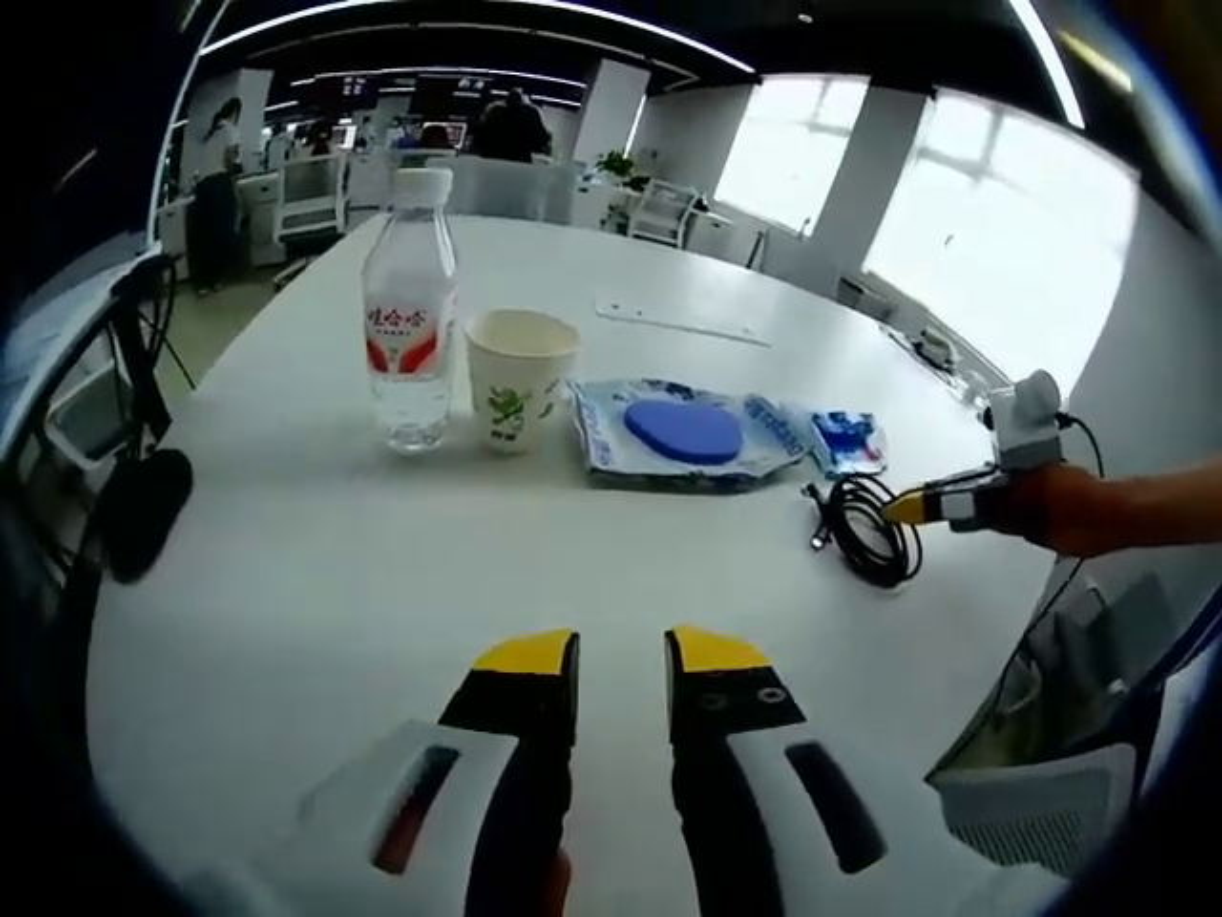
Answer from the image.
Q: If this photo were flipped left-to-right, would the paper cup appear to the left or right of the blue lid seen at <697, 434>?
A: right
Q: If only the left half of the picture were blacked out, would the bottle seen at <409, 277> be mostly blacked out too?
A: yes
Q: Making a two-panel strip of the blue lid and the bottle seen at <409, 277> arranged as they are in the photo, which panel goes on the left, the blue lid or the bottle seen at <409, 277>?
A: the bottle
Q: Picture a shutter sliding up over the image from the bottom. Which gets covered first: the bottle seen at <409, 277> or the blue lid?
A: the blue lid
